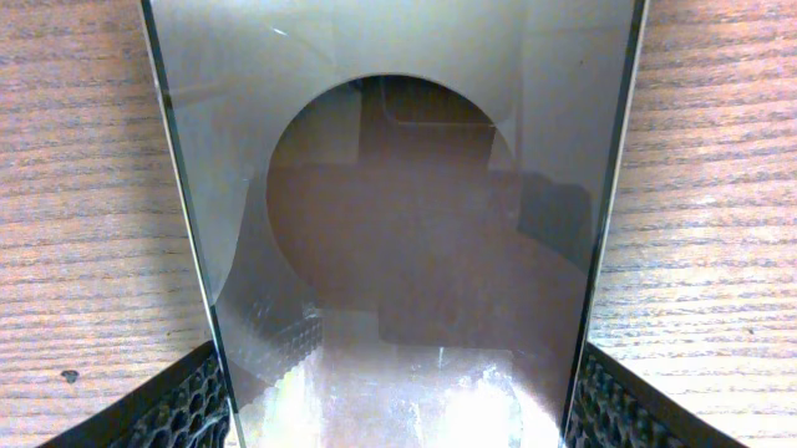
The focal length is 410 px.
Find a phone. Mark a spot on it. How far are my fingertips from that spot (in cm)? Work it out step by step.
Where the fingertips would meet: pixel (397, 367), depth ≈ 9.5 cm
Phone: pixel (394, 130), depth ≈ 7.8 cm
Ahead = object depth - fingertip depth = 7.8 - 9.5 = -1.7 cm
Right of the fingertips ≈ 0.0 cm
Down from the fingertips ≈ -5.2 cm
Total distance = √(ahead² + right² + down²) = √((-1.7)² + 0.0² + (-5.2)²) = 5.5 cm
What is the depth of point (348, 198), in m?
0.08
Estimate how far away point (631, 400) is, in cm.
7.0
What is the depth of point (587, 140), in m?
0.08
